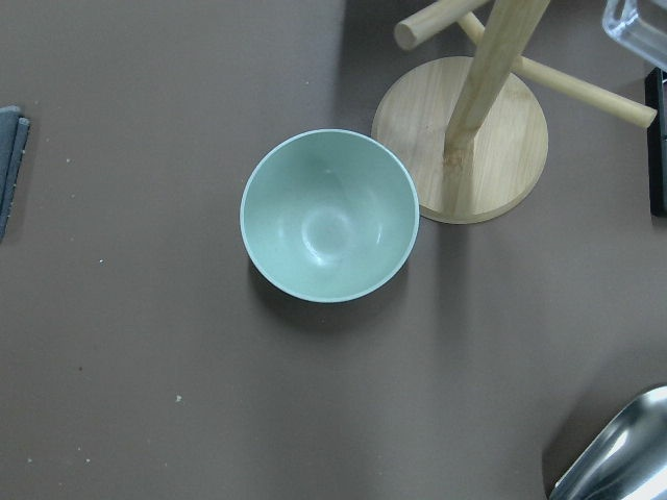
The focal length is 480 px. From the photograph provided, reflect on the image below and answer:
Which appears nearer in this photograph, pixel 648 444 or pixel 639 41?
pixel 639 41

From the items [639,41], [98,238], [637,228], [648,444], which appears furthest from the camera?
[98,238]

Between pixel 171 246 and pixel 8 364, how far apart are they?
0.17 metres

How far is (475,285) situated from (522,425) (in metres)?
0.11

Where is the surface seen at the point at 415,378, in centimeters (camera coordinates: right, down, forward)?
(6.5, 10.5, 38.9)

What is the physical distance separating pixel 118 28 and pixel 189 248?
232 millimetres

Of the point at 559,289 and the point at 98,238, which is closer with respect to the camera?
the point at 559,289

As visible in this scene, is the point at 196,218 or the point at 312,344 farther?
the point at 196,218

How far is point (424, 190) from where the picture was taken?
0.41 m

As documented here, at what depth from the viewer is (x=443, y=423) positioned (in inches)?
15.02

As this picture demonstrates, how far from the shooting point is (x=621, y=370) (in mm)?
381

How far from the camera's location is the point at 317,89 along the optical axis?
0.44 m

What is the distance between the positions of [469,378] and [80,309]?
33.2 centimetres

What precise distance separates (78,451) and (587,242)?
454 mm

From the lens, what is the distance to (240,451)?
0.39m

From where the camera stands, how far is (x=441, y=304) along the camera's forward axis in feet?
1.31

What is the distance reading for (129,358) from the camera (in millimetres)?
405

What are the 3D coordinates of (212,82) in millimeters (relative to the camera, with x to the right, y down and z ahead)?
(-114, -154, 447)

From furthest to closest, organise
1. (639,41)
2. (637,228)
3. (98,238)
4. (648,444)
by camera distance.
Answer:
(98,238)
(637,228)
(648,444)
(639,41)

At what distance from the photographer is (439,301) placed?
399mm

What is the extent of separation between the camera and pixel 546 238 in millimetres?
403

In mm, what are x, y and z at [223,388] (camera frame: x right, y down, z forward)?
(-92, 115, 396)

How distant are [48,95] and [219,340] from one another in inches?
11.30
